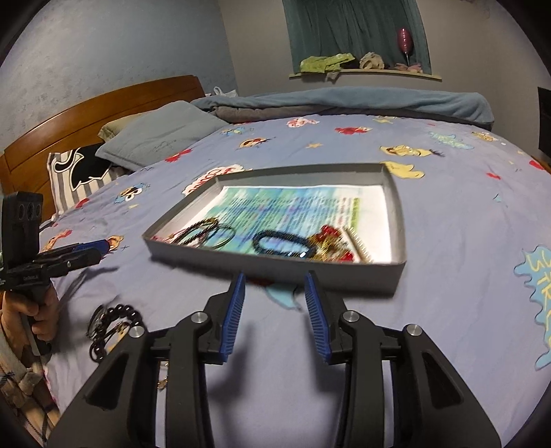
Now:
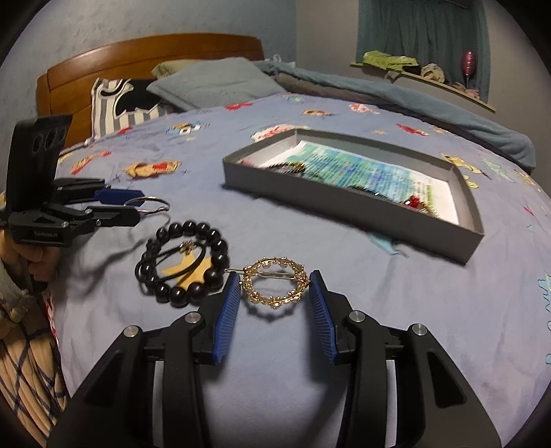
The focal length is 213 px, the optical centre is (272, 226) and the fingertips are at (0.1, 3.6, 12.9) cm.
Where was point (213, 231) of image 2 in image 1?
[134, 312]
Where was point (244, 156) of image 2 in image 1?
[164, 225]
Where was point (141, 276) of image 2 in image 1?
[95, 356]
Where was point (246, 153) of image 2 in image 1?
[165, 221]
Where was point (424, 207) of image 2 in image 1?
[342, 234]
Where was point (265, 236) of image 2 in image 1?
[173, 310]
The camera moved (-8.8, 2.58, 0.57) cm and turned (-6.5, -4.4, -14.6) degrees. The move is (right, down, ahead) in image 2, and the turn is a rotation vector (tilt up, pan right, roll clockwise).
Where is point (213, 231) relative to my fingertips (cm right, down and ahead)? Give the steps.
Same point in image 1: (134, 312)
Lens distortion: too large to triangulate
Estimated depth ~ 17.2 cm
Right of the camera = (x - centre x) * depth / focal length = (213 - 272) * 17.2 / 213 = -4.8 cm
Down from the camera = (y - centre y) * depth / focal length = (231 - 226) * 17.2 / 213 = 0.4 cm
Offset = (right, down, depth) - fingertips = (-4.8, 0.4, 17.2) - (0.1, 3.6, 12.9) = (-4.9, -3.2, 4.3) cm
Is that point where the fingertips would close? no
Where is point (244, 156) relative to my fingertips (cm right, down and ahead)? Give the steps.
Same point in image 1: (164, 225)
Lens distortion: too large to triangulate
Estimated depth ~ 28.3 cm
Right of the camera ~ -3.9 cm
Down from the camera ~ -9.6 cm
Offset = (right, down, depth) - fingertips = (-3.9, -9.6, 28.3) - (0.1, 3.6, 12.9) = (-4.0, -13.2, 15.4) cm
Is that point where the fingertips would close? no
